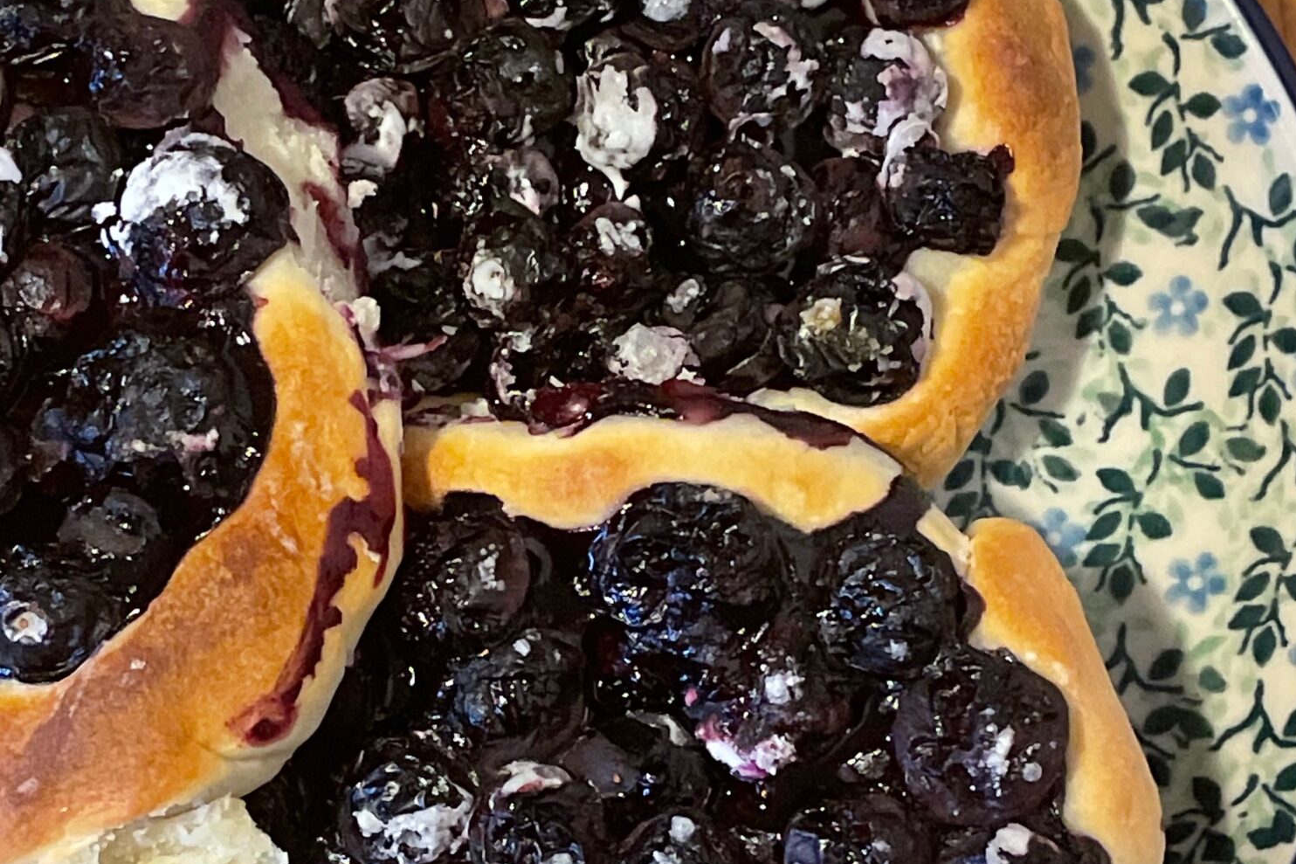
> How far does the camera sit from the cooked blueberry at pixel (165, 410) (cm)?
26.3 cm.
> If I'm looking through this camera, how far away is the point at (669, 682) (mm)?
279 mm.
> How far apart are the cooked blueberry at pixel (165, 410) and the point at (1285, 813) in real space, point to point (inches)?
5.4 in.
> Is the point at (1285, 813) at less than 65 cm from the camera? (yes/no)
Yes.
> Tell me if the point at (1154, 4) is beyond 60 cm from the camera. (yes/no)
No.
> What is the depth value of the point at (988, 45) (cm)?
29.9 cm.
